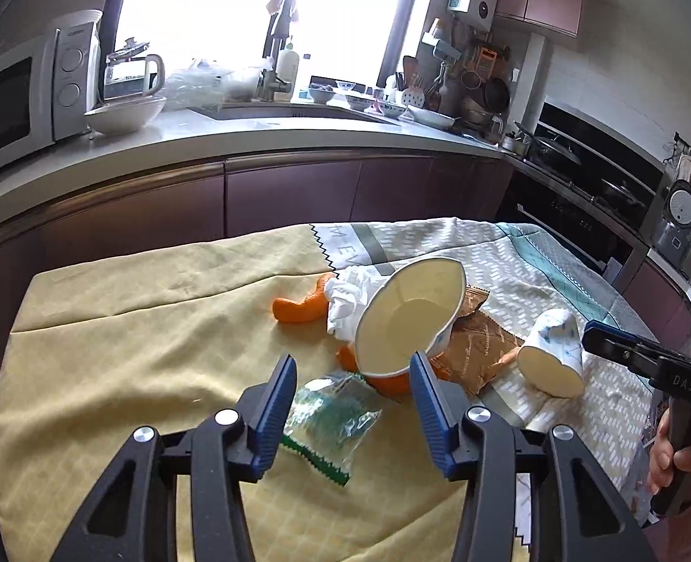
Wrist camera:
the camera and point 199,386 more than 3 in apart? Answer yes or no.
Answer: yes
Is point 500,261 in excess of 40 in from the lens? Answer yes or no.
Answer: no
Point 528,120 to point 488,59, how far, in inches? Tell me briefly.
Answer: Close to 19.2 in.
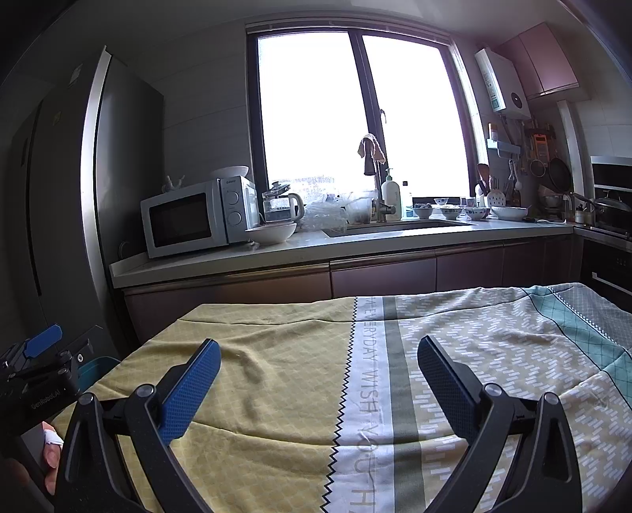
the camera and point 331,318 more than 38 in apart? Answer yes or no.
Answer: no
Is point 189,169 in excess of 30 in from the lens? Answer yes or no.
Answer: yes
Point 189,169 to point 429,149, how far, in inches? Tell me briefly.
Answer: Close to 56.1 in.
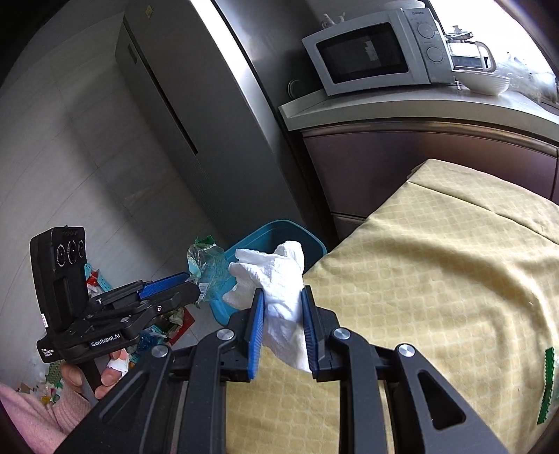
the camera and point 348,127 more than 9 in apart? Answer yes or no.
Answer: yes
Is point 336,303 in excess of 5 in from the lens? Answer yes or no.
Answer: yes
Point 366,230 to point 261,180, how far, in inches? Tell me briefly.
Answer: Close to 22.2 in.
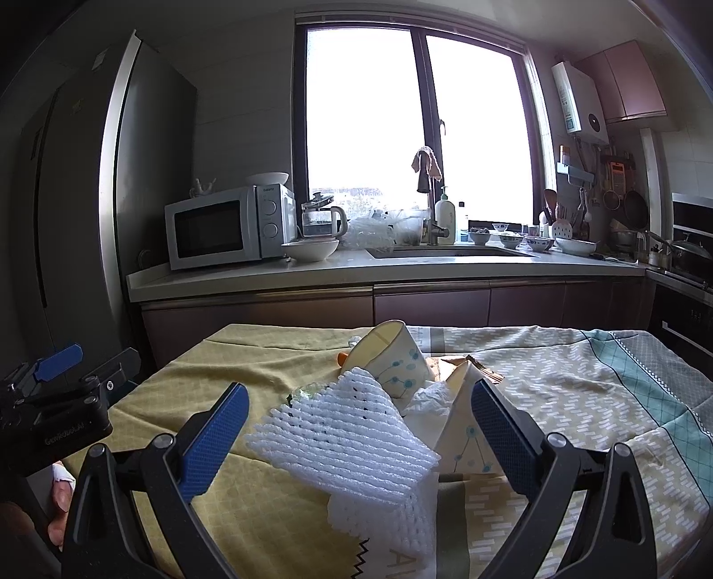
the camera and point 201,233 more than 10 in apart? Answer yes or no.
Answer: yes
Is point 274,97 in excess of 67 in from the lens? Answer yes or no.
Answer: no
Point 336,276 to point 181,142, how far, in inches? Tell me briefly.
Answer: Close to 40.0 in.
